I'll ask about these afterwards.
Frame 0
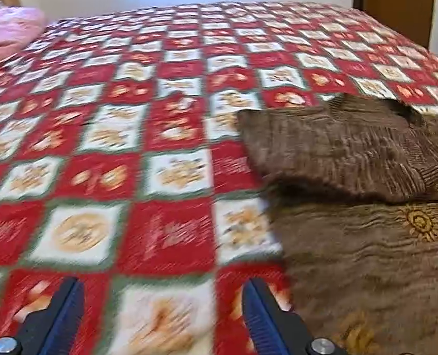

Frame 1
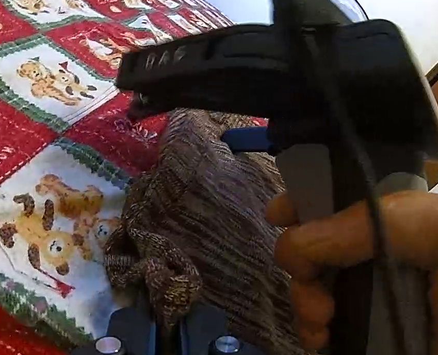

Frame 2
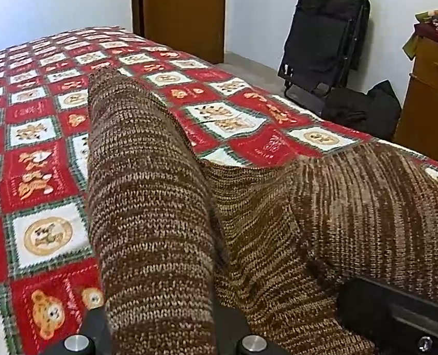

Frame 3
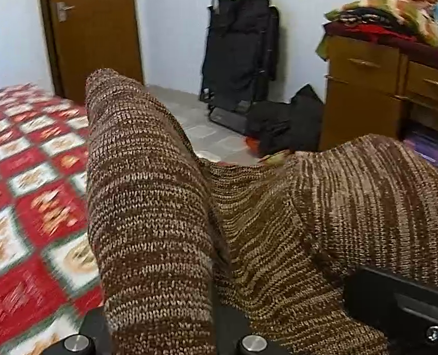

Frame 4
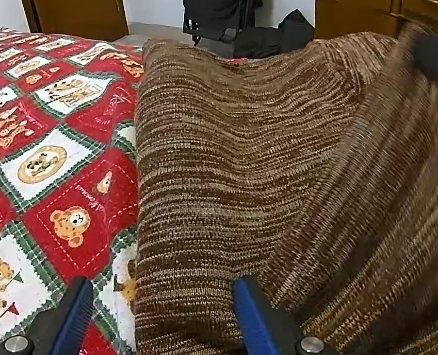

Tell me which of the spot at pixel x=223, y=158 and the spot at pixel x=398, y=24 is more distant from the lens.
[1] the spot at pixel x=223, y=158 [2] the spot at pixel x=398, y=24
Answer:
[2]
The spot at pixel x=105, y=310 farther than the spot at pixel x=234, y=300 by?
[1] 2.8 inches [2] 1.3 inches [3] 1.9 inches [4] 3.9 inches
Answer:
[3]
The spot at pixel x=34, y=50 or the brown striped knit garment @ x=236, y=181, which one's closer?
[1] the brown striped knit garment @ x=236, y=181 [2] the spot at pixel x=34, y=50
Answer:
[1]
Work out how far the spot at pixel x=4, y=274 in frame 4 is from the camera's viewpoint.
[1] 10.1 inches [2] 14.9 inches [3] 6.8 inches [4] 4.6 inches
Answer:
[3]
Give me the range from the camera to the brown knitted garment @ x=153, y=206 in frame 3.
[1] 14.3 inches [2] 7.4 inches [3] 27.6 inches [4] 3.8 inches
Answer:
[4]
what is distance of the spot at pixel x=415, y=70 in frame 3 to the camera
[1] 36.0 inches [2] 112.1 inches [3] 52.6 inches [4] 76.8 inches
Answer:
[1]
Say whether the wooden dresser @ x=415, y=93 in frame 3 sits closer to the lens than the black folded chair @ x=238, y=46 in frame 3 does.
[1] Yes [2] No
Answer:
[1]
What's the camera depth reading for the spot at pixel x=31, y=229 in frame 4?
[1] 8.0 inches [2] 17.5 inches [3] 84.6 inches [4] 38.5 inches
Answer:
[1]
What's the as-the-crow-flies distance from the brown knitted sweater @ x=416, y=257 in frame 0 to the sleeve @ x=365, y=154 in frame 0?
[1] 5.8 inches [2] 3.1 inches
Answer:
[1]
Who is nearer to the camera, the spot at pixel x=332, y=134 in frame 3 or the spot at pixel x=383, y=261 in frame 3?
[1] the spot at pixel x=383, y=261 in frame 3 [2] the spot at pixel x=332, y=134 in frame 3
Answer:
[1]
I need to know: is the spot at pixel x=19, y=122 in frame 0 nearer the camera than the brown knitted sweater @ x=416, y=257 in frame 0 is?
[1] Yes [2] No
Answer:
[2]
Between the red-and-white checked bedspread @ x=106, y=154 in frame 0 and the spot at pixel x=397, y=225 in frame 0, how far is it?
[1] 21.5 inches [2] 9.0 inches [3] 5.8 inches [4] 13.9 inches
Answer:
[4]
